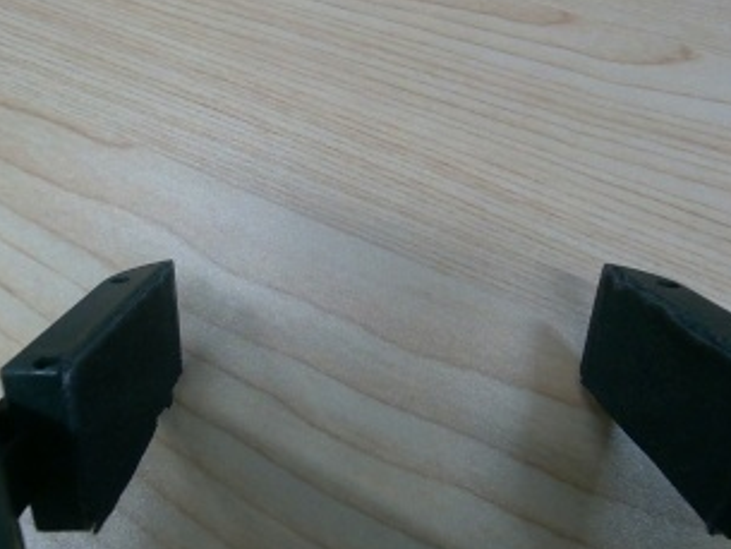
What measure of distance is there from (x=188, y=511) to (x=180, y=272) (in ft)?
0.16

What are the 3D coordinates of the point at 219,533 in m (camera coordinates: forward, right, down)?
(0.088, -0.025, 0.044)

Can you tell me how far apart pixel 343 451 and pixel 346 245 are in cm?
4.3

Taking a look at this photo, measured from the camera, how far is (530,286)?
0.11 metres

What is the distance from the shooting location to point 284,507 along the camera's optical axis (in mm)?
90

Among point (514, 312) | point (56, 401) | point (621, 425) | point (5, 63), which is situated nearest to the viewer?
point (56, 401)

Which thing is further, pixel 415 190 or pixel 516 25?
pixel 516 25

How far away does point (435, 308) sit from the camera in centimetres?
10.9

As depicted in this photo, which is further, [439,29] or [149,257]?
[439,29]

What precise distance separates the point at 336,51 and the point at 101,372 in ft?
0.36

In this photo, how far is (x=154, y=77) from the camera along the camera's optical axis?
13.5cm

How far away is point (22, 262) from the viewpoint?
0.356ft

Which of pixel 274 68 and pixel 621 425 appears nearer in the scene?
pixel 621 425

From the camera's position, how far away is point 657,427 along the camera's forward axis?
0.07 m

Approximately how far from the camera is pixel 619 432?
3.92 inches

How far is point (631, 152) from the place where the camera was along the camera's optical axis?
13.0cm

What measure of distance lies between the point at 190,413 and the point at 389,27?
0.380 feet

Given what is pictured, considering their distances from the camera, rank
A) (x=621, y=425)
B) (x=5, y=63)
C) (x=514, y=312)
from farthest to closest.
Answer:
(x=5, y=63) > (x=514, y=312) > (x=621, y=425)

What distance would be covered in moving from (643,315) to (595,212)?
49 millimetres

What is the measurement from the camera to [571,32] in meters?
0.15

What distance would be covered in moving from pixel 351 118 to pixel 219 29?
0.05m

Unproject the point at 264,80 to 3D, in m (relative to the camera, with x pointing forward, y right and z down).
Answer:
(0.136, -0.027, -0.052)

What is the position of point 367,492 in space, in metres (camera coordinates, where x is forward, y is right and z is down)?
(0.092, 0.000, 0.038)
